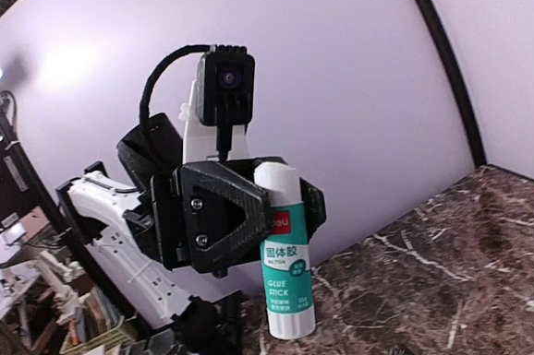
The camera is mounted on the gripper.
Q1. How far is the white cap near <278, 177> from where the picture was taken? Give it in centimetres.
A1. Approx. 14.0 cm.

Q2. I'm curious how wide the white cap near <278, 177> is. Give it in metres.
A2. Approx. 0.018 m.

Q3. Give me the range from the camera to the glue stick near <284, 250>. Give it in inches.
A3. Approx. 5.5 in.

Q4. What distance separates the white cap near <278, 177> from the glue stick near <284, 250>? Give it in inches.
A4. Approx. 1.3 in.

